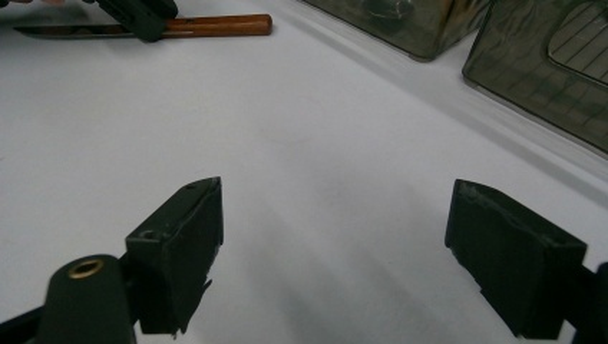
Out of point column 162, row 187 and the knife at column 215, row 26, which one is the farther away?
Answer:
It's the knife at column 215, row 26.
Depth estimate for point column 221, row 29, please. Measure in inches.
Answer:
About 9.1 inches from the camera.
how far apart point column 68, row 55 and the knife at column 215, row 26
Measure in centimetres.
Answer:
Around 11.2 centimetres, point to point.
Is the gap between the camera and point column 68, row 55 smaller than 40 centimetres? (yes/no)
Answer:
Yes.
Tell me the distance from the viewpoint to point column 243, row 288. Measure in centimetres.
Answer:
I'd say 12.5 centimetres.
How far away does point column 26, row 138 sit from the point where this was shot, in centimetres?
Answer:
Estimated at 18.2 centimetres.
